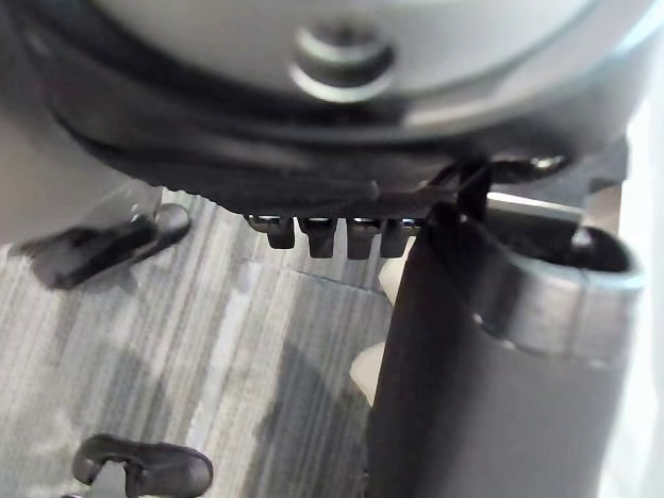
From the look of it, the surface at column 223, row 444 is 54cm from the camera.
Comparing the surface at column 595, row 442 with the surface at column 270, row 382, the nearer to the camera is the surface at column 595, row 442.
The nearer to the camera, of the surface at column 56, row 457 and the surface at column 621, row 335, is the surface at column 621, row 335.
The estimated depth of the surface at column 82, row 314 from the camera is 56cm.
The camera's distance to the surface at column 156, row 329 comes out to 56cm.
